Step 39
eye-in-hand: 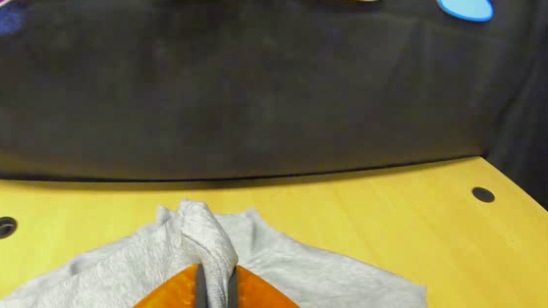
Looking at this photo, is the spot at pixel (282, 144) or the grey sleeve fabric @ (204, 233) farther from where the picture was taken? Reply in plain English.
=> Ranking the spot at pixel (282, 144) and the grey sleeve fabric @ (204, 233) by depth, the farther comes out as the spot at pixel (282, 144).
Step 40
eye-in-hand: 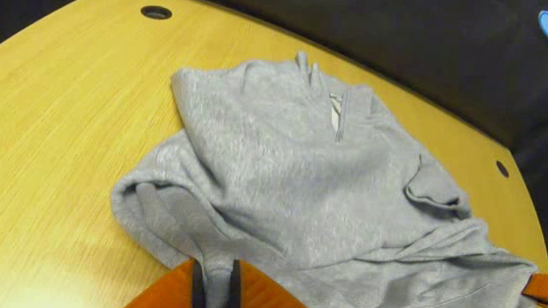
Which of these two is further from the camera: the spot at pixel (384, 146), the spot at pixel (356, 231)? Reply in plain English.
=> Between the spot at pixel (356, 231) and the spot at pixel (384, 146), the one that lies farther from the camera is the spot at pixel (384, 146).
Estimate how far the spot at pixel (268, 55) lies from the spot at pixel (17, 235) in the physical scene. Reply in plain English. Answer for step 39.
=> The spot at pixel (268, 55) lies at a distance from the spot at pixel (17, 235) of about 45.6 centimeters.
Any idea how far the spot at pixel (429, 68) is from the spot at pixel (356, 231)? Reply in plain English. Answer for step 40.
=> Going straight from the spot at pixel (429, 68) to the spot at pixel (356, 231) covers 46.3 centimeters.
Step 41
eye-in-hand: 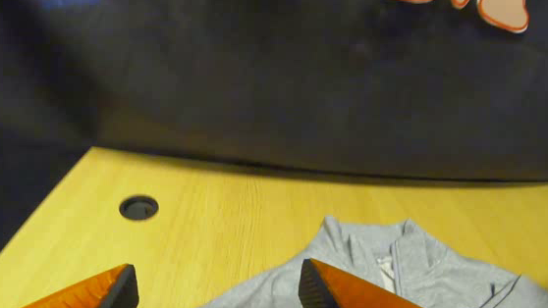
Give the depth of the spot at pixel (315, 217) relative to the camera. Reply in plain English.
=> The camera sees the spot at pixel (315, 217) at a depth of 42.1 centimeters.
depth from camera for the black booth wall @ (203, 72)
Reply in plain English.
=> The black booth wall @ (203, 72) sits 35.8 centimeters from the camera.
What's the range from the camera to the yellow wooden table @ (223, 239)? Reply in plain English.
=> From the viewpoint of this photo, the yellow wooden table @ (223, 239) is 36.3 centimeters away.
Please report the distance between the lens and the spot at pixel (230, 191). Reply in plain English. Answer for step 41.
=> From where the picture was taken, the spot at pixel (230, 191) is about 44.3 centimeters away.
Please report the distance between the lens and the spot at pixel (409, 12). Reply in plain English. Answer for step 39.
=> The spot at pixel (409, 12) has a depth from the camera of 41.0 centimeters.
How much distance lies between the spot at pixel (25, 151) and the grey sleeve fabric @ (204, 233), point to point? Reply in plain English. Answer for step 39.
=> The 3D distance between the spot at pixel (25, 151) and the grey sleeve fabric @ (204, 233) comes to 41.7 centimeters.
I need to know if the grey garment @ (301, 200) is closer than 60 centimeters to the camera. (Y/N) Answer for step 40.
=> Y
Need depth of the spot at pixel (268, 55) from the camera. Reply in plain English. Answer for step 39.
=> The estimated depth of the spot at pixel (268, 55) from the camera is 39.4 centimeters.
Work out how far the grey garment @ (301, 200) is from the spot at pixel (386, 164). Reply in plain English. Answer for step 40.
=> A straight line from the grey garment @ (301, 200) to the spot at pixel (386, 164) would be 14.8 centimeters long.
